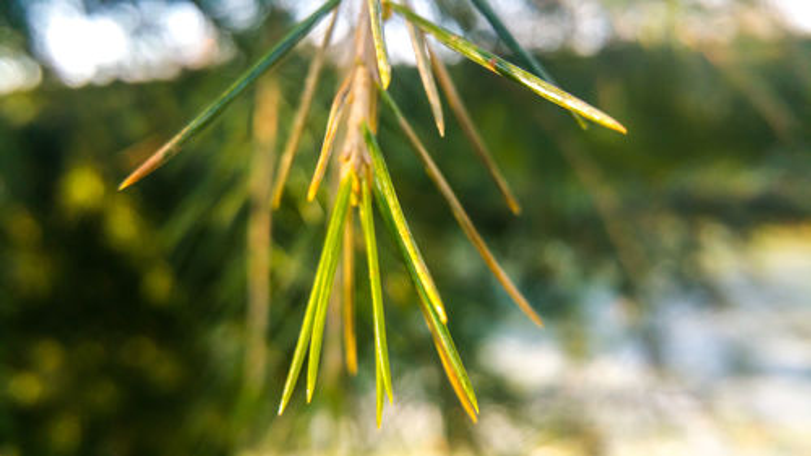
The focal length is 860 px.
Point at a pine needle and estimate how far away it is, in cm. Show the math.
Position in the image: (433, 322)
Edges: (375, 185), (476, 419)
Apparent size = √((476 − 375)² + (419 − 185)²) = 255 px
Physical size ≈ 3.0 cm
Distance from the camera = focal length × physical size ÷ apparent size = 860 × 3.0 ÷ 255 = 10.1 cm
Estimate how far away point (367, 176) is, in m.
0.11
